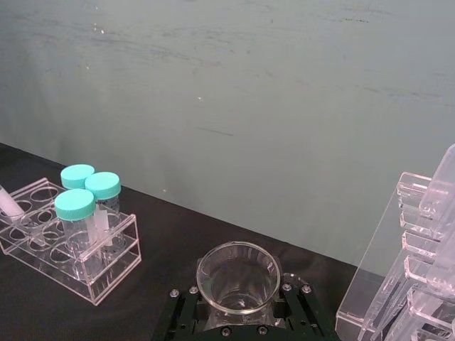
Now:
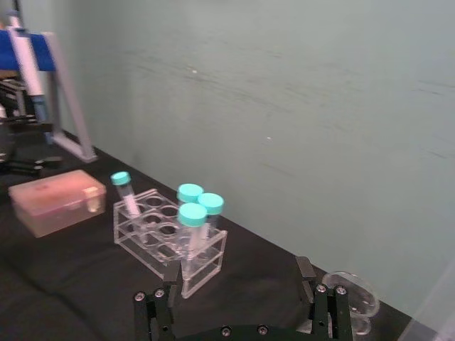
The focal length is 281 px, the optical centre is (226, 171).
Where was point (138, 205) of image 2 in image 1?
[22, 203]
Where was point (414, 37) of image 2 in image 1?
out of view
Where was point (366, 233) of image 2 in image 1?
[313, 183]
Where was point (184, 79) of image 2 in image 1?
[93, 43]
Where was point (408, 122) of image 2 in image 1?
[339, 58]
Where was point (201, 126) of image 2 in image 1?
[124, 96]
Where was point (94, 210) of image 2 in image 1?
out of view
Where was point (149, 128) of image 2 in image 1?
[68, 107]
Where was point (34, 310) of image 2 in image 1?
out of view
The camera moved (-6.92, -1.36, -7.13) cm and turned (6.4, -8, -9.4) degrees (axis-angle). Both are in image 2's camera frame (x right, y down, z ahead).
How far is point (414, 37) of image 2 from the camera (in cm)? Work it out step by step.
Match in image 1: out of view, so can't triangulate
Depth by eye ≈ 57.8 cm
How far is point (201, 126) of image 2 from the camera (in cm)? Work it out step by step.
Match in image 1: (124, 96)
Lens distortion: small
With the camera's turn undone = (124, 96) rotated by (-6.4, 8, 9.4) degrees = (178, 119)
Disparity in x = 178 − 201 = -23 px
Pixels from centre = 178 − 226 = -48 px
Depth = (focal length × move right − pixels from centre × move ahead) ÷ disparity = (281 × (-6.92) − (-48) × (-7.13)) ÷ (-23) = (-1944.52 − 342.24) ÷ (-23) = -2286.76 ÷ (-23) = 99.4 cm
